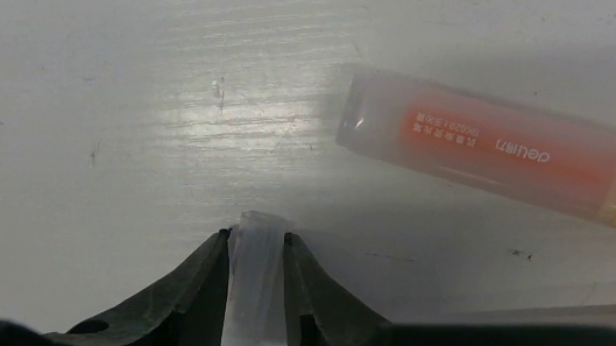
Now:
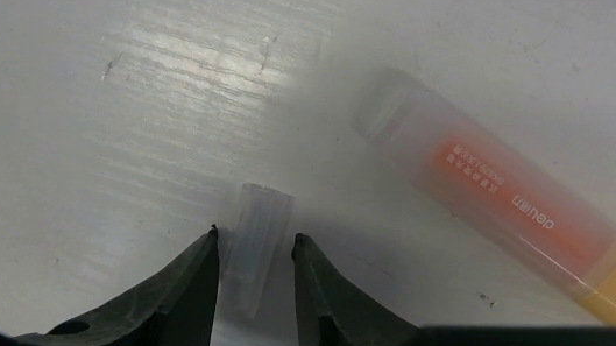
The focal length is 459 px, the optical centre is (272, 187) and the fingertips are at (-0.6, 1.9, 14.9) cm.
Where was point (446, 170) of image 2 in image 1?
[417, 140]
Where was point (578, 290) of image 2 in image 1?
[606, 214]
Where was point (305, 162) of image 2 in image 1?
[290, 179]
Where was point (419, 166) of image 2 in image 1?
[392, 144]
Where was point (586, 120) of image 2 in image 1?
[550, 40]
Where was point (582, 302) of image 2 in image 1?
out of view
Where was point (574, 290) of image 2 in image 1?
[603, 215]
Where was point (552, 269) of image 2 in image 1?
[568, 201]
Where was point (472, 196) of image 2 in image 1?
[453, 156]
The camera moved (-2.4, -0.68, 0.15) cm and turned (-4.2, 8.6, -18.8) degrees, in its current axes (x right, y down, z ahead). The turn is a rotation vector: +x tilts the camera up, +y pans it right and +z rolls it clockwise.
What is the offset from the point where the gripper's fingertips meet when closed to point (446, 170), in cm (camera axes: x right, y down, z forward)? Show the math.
Same point in image 1: (417, 140)
Lens distortion: small
Without the rotation = (417, 140) rotated by (4.2, -8.6, 18.8) degrees = (358, 146)
Parallax in x = 358 - 446 = -88 px
Pixels from centre = 358 - 272 = 86 px
Depth = (focal length * move right - pixels from centre * move ahead) / parallax = (459 * (-2.4) - 86 * 0.15) / (-88) = (-1101.6 - 12.9) / (-88) = -1114.5 / (-88) = 12.7 cm
Right of the camera = (x - centre x) * depth / focal length = (446 - 272) * 12.7 / 459 = 4.8 cm
Down from the camera = (y - centre y) * depth / focal length = (170 - 187) * 12.7 / 459 = -0.5 cm
Offset = (right, down, depth) - fingertips = (4.8, -0.5, 12.7) - (-0.6, 1.9, 14.9) = (5.4, -2.4, -2.2) cm
Would closing now pinch that exact spot? no
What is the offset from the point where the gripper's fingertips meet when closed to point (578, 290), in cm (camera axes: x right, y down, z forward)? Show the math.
Same point in image 1: (606, 214)
Lens distortion: small
Without the rotation = (606, 214) rotated by (4.2, -8.6, 18.8) degrees = (491, 266)
Parallax in x = 491 - 578 = -87 px
Pixels from centre = 491 - 272 = 219 px
Depth = (focal length * move right - pixels from centre * move ahead) / parallax = (459 * (-2.4) - 219 * 0.15) / (-87) = (-1101.6 - 32.85) / (-87) = -1134.45 / (-87) = 13.0 cm
Right of the camera: about 8.8 cm
Down from the camera: about 3.0 cm
Offset = (right, down, depth) - fingertips = (8.8, 3.0, 13.0) - (-0.6, 1.9, 14.9) = (9.4, 1.1, -1.9) cm
Would closing now pinch that exact spot? no
